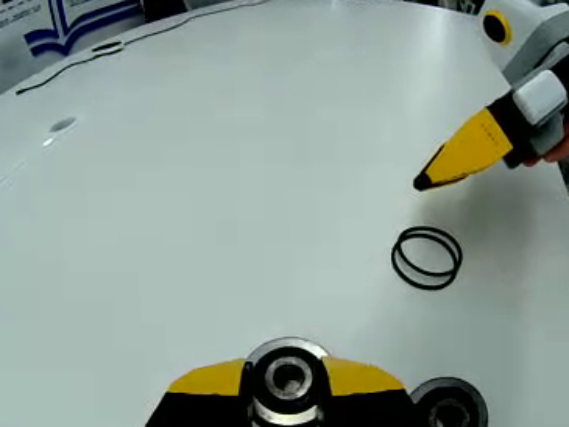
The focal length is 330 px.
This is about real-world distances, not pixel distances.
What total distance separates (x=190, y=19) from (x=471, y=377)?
1.157 metres

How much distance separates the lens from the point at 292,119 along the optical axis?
331 mm

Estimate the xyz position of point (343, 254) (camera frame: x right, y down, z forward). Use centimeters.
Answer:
(3.6, 2.5, 20.0)

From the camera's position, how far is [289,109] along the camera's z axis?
35.0cm

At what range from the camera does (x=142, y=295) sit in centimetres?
18.2

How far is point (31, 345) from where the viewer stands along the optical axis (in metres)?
0.150

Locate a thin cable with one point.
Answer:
(98, 50)

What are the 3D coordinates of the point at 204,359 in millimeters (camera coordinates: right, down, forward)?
(-40, 74, 153)

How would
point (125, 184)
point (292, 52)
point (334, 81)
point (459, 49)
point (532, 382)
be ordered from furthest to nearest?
1. point (459, 49)
2. point (292, 52)
3. point (334, 81)
4. point (125, 184)
5. point (532, 382)

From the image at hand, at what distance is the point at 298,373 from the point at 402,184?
17.1 centimetres

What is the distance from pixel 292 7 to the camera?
3.243 ft

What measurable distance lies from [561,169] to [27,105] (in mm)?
874

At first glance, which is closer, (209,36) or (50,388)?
(50,388)

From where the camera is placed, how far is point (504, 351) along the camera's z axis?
0.141 metres

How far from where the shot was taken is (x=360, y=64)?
464mm

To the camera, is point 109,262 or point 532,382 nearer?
point 532,382

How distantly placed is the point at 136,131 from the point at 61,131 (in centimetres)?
14.0

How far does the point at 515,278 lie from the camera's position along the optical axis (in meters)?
0.174
